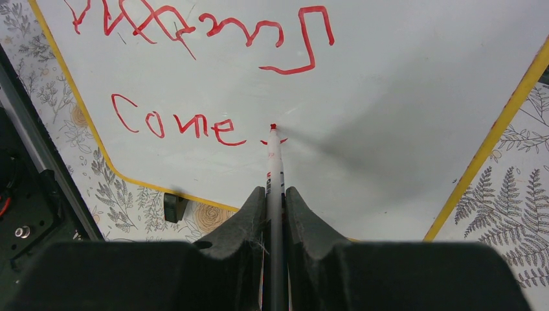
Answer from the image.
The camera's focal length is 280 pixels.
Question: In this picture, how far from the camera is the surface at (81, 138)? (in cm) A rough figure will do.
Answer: Approx. 34 centimeters.

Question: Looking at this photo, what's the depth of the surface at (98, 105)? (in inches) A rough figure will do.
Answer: Approx. 9 inches.

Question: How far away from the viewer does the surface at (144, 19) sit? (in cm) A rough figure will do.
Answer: Approx. 17 centimeters.

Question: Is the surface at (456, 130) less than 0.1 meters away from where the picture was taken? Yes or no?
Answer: No.

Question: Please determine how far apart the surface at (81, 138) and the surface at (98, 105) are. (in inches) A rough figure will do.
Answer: Approx. 6 inches.

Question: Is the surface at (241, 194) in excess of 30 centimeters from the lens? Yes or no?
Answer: No.

